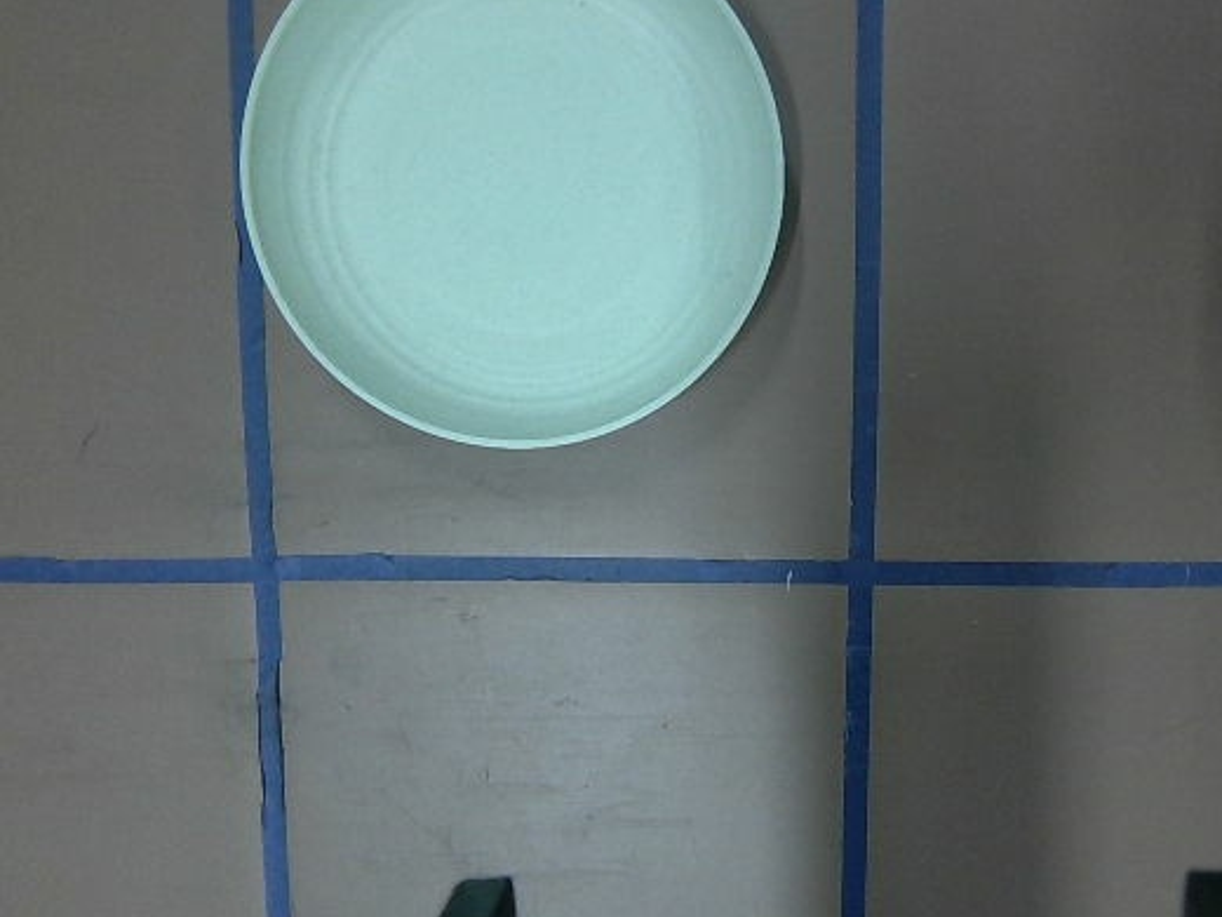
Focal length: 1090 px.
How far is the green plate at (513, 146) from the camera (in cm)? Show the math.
Real span ≈ 20.0 cm
Opposite edges: (243, 193), (781, 193)
Apparent span = 781 - 243 = 538 px
Depth = focal length × real span / apparent span = 1090 × 20.0 / 538 = 40.5 cm
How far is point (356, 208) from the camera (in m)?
0.422
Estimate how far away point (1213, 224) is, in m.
0.423
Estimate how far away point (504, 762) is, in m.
0.452
